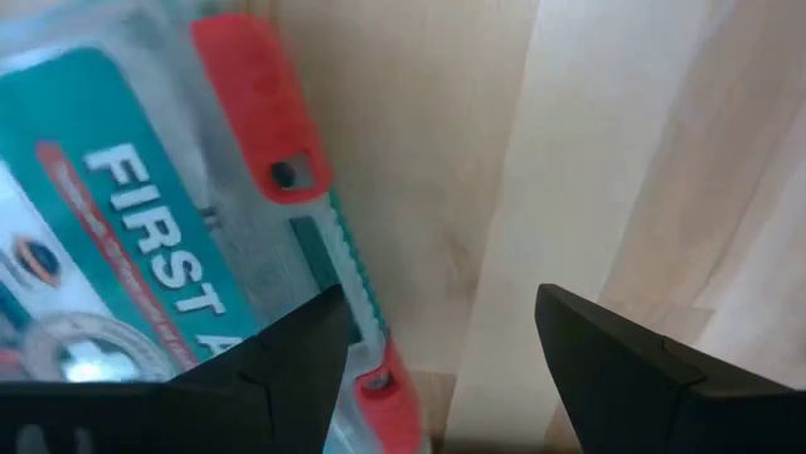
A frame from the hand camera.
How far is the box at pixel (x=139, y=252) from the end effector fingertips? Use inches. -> 3 inches.
